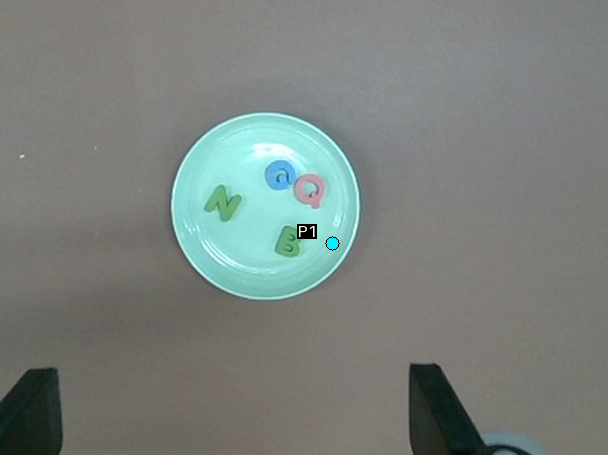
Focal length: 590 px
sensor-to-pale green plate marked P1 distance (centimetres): 63.4
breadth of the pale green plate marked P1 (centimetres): 19.8
